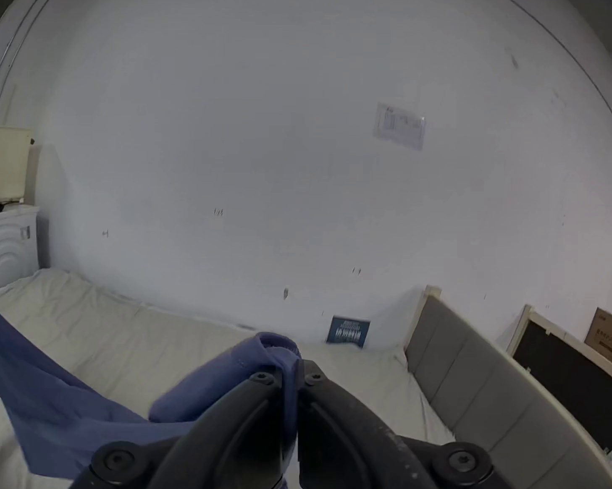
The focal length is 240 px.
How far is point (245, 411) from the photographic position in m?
0.06

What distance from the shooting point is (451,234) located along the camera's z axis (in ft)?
3.16

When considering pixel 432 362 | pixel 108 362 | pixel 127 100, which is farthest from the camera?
pixel 127 100

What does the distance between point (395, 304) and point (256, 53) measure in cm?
129.2

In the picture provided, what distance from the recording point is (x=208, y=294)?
0.99 meters

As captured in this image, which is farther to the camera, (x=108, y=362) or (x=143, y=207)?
(x=143, y=207)

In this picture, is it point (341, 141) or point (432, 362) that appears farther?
point (341, 141)

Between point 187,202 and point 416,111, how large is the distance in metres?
1.07

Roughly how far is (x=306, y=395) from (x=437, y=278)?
110.9cm

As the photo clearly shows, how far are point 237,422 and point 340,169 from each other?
0.95 metres

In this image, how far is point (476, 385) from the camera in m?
0.46

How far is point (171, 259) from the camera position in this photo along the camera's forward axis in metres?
0.97

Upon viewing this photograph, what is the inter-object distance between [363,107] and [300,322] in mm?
965

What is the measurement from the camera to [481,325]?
40.84 inches

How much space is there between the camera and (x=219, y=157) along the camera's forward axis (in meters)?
0.91

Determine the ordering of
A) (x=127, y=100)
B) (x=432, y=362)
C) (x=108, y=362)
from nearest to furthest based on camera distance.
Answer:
(x=108, y=362), (x=432, y=362), (x=127, y=100)

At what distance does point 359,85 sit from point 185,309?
50.35 inches

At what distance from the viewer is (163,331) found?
2.526 ft

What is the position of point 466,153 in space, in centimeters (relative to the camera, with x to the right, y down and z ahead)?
(74.5, -43.1, 90.6)

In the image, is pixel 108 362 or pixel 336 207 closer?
pixel 108 362

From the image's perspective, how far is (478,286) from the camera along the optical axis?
1.00 m

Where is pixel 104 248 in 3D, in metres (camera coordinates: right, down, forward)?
(-1.054, 0.003, 0.956)

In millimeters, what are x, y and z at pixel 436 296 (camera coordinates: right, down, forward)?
(548, 212, 892)
